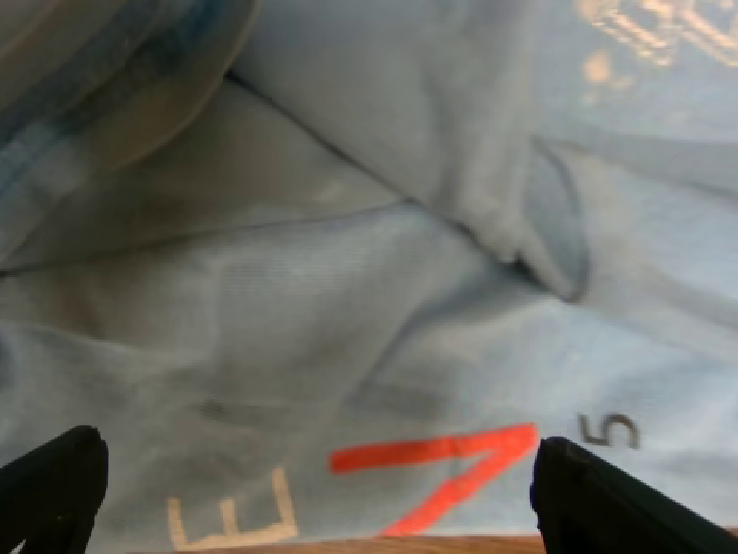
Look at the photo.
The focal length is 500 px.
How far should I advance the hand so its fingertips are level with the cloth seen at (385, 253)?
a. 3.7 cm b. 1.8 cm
a.
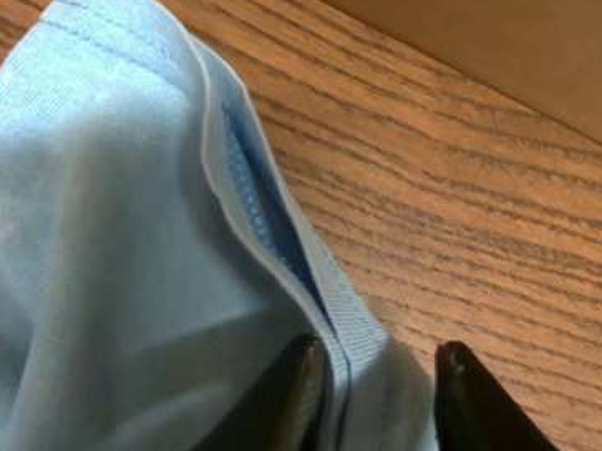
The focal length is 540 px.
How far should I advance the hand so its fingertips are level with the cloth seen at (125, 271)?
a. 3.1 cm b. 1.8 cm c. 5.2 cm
b.
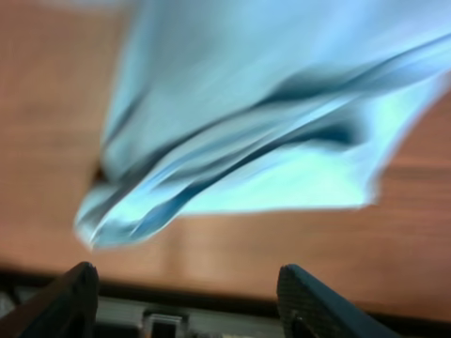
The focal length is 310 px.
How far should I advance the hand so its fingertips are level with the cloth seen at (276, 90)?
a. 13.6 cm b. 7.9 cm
b.
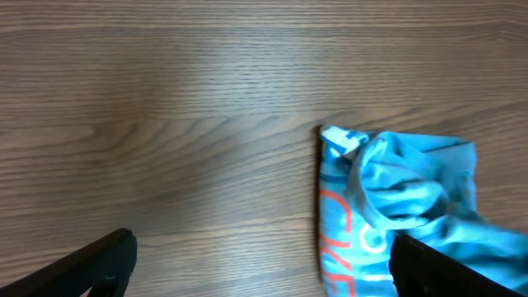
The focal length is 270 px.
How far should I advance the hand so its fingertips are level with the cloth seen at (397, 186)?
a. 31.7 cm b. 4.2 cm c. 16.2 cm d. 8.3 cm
c.
